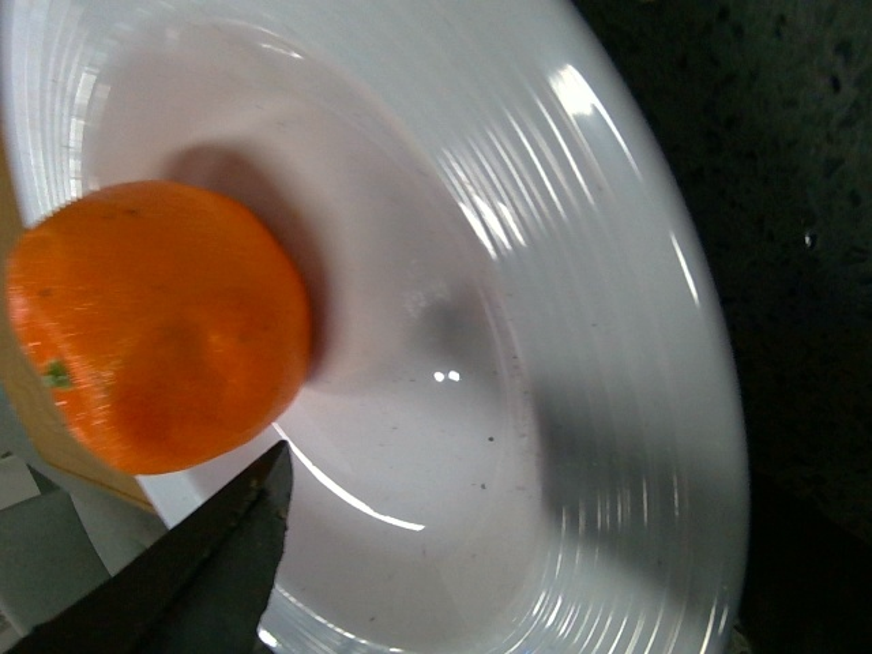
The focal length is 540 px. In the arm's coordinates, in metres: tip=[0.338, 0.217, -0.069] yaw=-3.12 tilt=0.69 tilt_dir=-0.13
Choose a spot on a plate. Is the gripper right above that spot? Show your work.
Plate: pixel (512, 425)
Going straight down, the gripper lands at: (520, 422)
Offset right in the image ≈ -0.003 m
Offset up in the image ≈ -0.003 m
Image right, in the arm's axes = (cos(yaw), sin(yaw)) = (cos(-3.12), sin(-3.12)) = (-1.000, -0.022)
Image up, in the arm's axes = (-sin(yaw), cos(yaw)) = (0.022, -1.000)
Move = offset right × image right + offset up × image up = -0.003 × (-1.000, -0.022) + (-0.003) × (0.022, -1.000) = (0.003, 0.003) m
Target = tip + move = (0.338, 0.217) + (0.003, 0.003) = (0.341, 0.220) m
Length of the move = √(0.003² + 0.003²) = 0.004 m
Lined up (within 0.02 m)? 0.004 < 0.02, so yes
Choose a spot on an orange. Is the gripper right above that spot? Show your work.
Orange: pixel (158, 305)
Going straight down, the gripper lands at: (520, 422)
Offset right in the image ≈ -0.062 m
Offset up in the image ≈ 0.021 m
Image right, in the arm's axes = (cos(yaw), sin(yaw)) = (cos(-3.12), sin(-3.12)) = (-1.000, -0.022)
Image up, in the arm's axes = (-sin(yaw), cos(yaw)) = (0.022, -1.000)
Move = offset right × image right + offset up × image up = -0.062 × (-1.000, -0.022) + 0.021 × (0.022, -1.000) = (0.062, -0.020) m
Target = tip + move = (0.338, 0.217) + (0.062, -0.020) = (0.400, 0.197) m
Length of the move = √(0.062² + (-0.020)²) = 0.065 m
Lined up (within 0.02 m)? 0.065 ≥ 0.02, so no
